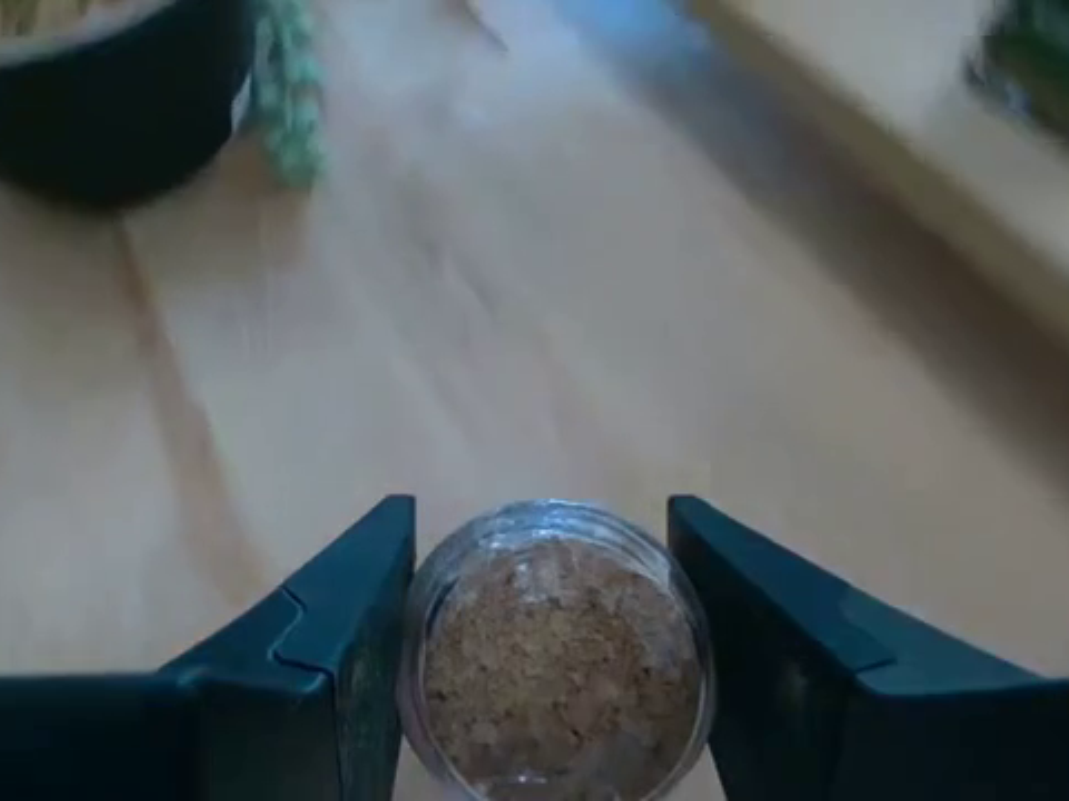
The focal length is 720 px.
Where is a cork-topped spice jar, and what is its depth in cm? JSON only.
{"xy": [557, 659], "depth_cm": 7.5}
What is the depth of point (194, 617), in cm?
14.6
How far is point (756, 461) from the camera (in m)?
0.162
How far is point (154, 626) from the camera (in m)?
0.145
